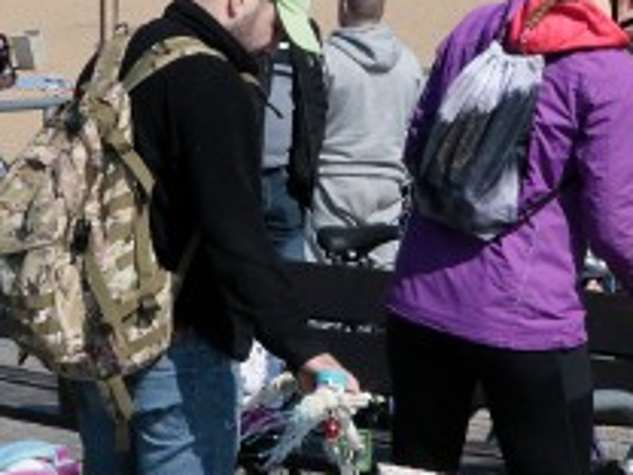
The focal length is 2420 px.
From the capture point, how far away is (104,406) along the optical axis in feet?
16.6

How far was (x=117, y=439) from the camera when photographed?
16.5 ft

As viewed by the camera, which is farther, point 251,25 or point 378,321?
point 378,321

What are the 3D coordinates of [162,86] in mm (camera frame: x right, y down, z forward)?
(-304, -298, 4773)

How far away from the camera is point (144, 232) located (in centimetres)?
481

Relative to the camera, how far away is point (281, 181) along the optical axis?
8.29 m

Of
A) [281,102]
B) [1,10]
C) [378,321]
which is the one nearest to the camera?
[378,321]

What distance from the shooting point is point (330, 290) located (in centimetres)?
664

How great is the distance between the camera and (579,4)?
192 inches

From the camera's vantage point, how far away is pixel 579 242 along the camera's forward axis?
5.01m

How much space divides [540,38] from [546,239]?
40 centimetres

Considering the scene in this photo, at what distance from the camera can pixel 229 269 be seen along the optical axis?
15.8 feet

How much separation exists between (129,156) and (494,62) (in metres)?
0.75

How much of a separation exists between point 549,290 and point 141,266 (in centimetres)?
81

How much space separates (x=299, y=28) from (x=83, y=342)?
77cm

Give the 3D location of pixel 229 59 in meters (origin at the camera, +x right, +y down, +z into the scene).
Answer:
(-0.17, -0.36, 4.84)

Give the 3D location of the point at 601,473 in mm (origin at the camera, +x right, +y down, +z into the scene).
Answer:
(665, 552, 5696)

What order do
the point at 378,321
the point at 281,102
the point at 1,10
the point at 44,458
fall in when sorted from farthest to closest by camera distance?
the point at 1,10
the point at 281,102
the point at 378,321
the point at 44,458

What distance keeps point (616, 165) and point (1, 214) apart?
4.02 feet

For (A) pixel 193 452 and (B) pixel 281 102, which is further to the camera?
(B) pixel 281 102

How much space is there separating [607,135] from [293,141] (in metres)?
3.30

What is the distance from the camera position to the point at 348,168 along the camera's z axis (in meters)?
8.63

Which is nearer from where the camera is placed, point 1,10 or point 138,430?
point 138,430
